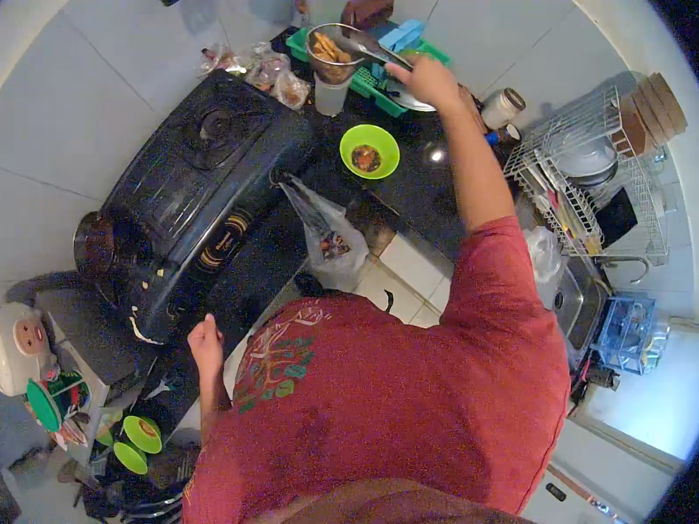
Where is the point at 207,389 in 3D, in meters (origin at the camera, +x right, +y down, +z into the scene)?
(-0.257, 0.239, 0.405)

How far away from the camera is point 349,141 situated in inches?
26.47

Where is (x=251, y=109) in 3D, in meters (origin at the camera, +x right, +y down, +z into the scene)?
(-0.246, -0.398, 0.583)

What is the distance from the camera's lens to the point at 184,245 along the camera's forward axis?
0.528 meters

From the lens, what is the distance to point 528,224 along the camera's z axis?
0.754 m

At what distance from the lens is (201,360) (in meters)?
0.420

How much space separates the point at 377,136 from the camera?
67.6 cm

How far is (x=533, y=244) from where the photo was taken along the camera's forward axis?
2.304ft

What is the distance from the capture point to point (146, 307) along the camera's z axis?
506mm

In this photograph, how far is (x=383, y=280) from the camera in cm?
159.5

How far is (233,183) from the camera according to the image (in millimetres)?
563

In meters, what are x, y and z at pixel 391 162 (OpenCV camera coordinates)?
(0.116, -0.266, 0.686)
